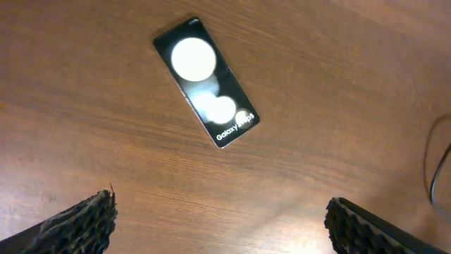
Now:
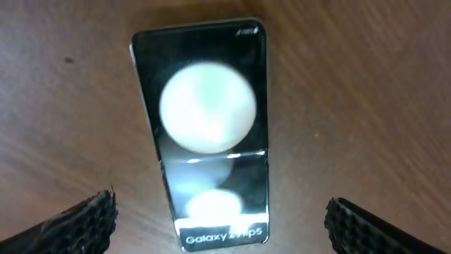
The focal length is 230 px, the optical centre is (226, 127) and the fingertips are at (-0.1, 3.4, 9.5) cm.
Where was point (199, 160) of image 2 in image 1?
[201, 84]
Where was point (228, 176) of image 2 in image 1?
[219, 88]
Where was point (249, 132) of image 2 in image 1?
[218, 63]
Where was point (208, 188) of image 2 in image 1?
[212, 98]
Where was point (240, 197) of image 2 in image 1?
[231, 98]
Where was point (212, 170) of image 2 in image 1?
[209, 88]
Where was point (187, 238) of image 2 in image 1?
[217, 136]
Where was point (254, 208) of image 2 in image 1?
[241, 102]
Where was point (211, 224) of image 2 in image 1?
[224, 119]
